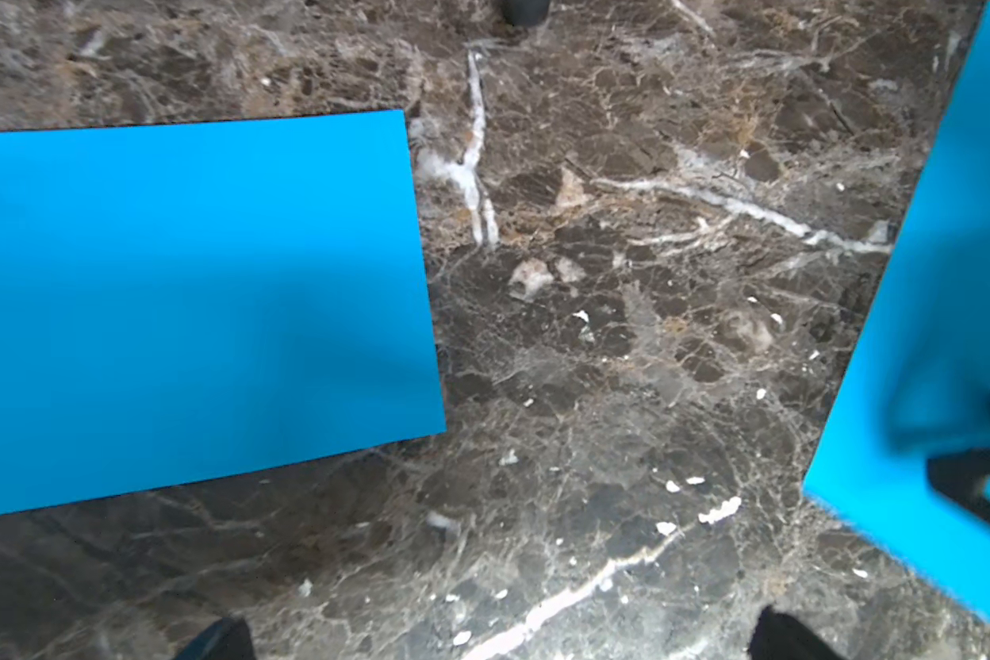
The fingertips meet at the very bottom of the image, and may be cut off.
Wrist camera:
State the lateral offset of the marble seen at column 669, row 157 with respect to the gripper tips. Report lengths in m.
right by 0.07 meters
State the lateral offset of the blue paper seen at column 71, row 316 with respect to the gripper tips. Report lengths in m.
left by 0.12 meters
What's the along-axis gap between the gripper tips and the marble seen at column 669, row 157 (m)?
roughly 0.16 meters
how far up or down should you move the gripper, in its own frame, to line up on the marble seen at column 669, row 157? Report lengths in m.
up by 0.05 meters
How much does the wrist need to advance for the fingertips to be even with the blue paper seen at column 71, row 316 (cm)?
roughly 8 centimeters
